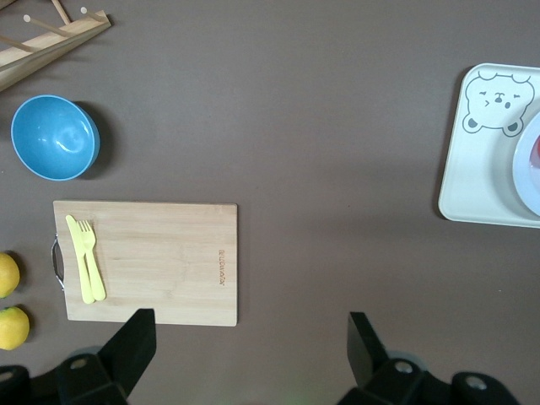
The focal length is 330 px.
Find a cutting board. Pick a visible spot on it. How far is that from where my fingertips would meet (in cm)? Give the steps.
Where the fingertips would meet: at (252, 329), depth ≈ 16.4 cm
Cutting board: at (165, 255), depth ≈ 59.9 cm
Forward = object depth - fingertip depth = 59.9 - 16.4 = 43.5 cm
Right of the fingertips ≈ -18.6 cm
Down from the fingertips ≈ 2.8 cm
Total distance = sqrt(forward^2 + right^2 + down^2) = sqrt(43.5^2 + (-18.6)^2 + 2.8^2) = 47.4 cm
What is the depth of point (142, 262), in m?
0.60
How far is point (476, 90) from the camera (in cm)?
54.3
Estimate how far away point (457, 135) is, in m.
0.56
